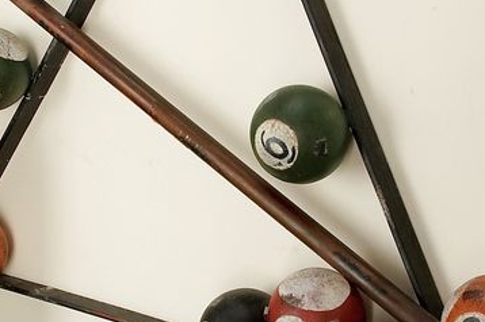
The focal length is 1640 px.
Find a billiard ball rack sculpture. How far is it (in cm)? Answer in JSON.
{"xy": [243, 175], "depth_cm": 136.1}
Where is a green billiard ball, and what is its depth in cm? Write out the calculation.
Pixel: (300, 134)
Opposite edges: (249, 137), (350, 131)
Span in pixels = sqrt((350 - 249)^2 + (137 - 131)^2) = 101 px
Real span ≈ 7.9 cm
Distance = focal length * real span / span in pixels = 1640 * 7.9 / 101 = 128.3 cm
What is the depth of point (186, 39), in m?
1.442
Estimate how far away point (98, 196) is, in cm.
155.1
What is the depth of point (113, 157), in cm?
152.9
